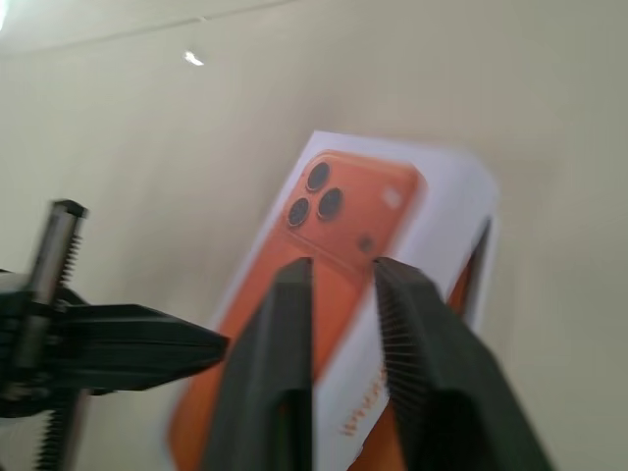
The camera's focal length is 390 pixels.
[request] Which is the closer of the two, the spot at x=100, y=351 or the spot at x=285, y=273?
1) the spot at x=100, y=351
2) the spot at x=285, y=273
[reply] 2)
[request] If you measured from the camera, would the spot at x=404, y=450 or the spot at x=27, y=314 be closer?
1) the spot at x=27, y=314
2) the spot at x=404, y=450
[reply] 2)
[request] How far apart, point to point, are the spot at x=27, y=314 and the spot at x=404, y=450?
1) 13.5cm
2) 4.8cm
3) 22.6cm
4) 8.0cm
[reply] 1)
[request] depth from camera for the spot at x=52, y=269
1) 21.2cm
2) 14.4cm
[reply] 2)
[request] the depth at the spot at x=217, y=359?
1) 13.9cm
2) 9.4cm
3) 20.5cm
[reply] 1)
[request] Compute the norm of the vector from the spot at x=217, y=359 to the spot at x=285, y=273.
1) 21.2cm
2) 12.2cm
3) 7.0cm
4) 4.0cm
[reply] 3)
